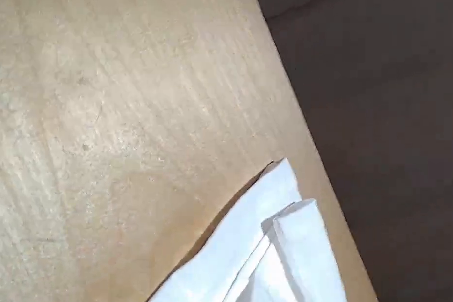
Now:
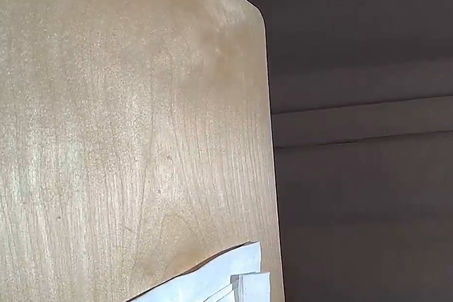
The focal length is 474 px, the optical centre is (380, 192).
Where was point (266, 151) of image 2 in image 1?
[252, 21]
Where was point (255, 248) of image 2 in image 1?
[284, 170]
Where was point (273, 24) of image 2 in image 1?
out of view
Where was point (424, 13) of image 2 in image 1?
out of view
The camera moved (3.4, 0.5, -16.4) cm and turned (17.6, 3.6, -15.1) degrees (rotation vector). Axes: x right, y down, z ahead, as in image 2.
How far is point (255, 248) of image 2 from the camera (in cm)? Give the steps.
Same point in image 1: (284, 170)
Lens distortion: small
With the camera's turn undone = (284, 170) rotated by (-17.6, -3.6, 15.1) degrees = (240, 288)
Parallax in y = 288 − 248 = 40 px
Pixels from centre = 288 − 192 = 96 px
Depth = (focal length × move down − pixels from centre × move ahead) ÷ parallax = (474 × 0.5 − 96 × (-16.4)) ÷ 40 = (237 − (-1574.4)) ÷ 40 = 1811.4 ÷ 40 = 45.3 cm
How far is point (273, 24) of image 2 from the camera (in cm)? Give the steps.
Same point in image 1: out of view, so can't triangulate
Estimated depth ≈ 107.8 cm
